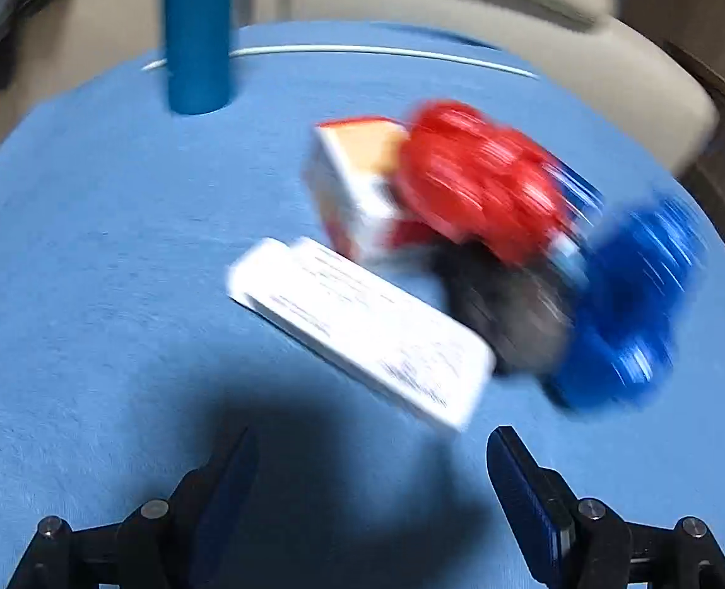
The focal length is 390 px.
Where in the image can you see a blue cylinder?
(197, 6)

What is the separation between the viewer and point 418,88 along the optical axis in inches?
14.79

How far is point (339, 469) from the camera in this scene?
141mm

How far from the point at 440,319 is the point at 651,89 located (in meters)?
0.758

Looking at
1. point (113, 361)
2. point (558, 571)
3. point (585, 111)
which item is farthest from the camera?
point (585, 111)

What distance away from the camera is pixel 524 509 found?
75 mm

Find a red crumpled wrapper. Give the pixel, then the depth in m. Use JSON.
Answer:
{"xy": [478, 183], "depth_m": 0.139}

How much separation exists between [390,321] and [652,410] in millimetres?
177

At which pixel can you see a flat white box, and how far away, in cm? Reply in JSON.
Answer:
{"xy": [365, 328], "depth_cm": 16.1}

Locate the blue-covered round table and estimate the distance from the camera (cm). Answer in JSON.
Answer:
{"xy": [55, 290], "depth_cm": 16.2}

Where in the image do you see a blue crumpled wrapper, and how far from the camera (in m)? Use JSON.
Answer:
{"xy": [629, 303], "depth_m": 0.138}

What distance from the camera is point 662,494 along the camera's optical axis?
149mm

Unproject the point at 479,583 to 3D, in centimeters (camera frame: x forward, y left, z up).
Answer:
(11.8, -4.7, -11.5)

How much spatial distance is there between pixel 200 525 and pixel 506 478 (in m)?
0.076

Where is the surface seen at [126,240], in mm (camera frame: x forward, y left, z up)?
(190, 133, 33)

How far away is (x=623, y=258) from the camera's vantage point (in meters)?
0.139

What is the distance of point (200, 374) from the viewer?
6.06 inches

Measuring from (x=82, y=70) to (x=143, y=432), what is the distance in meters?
0.889

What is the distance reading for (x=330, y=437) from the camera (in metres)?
0.148

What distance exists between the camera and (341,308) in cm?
16.5

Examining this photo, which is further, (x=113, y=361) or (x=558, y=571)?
(x=113, y=361)

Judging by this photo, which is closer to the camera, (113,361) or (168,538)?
(168,538)
